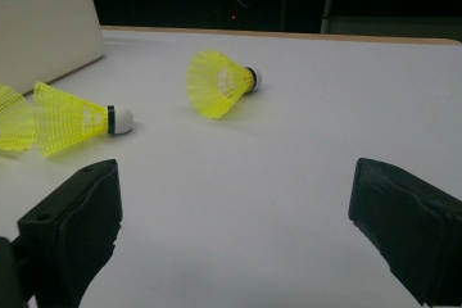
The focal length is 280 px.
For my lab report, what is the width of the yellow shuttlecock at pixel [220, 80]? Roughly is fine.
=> 6 centimeters
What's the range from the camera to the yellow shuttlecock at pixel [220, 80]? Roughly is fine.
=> Its depth is about 30 centimeters.
